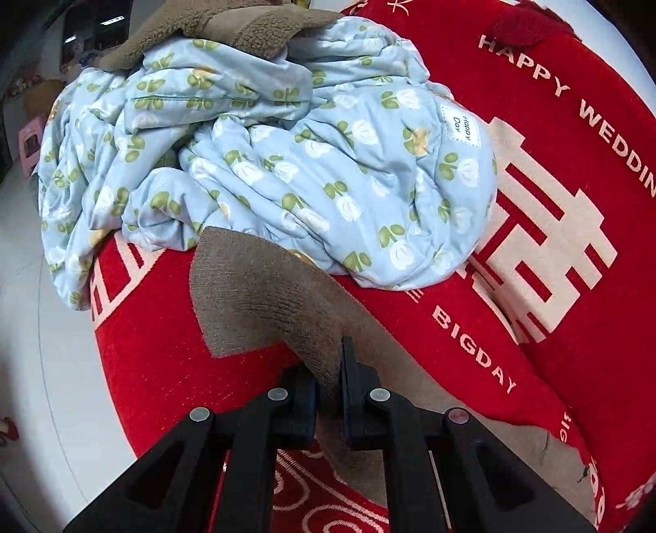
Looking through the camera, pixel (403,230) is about 0.254 meters away.
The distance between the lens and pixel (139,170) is 0.174 meters.
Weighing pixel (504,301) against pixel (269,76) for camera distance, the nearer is pixel (269,76).
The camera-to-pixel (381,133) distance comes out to 0.239 meters.
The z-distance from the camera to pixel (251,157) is 0.227 meters.
